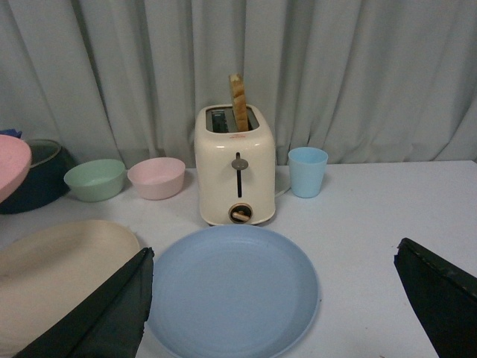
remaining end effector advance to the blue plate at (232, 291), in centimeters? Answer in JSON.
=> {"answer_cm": 19.7}
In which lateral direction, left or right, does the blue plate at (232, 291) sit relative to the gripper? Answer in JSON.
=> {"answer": "left"}
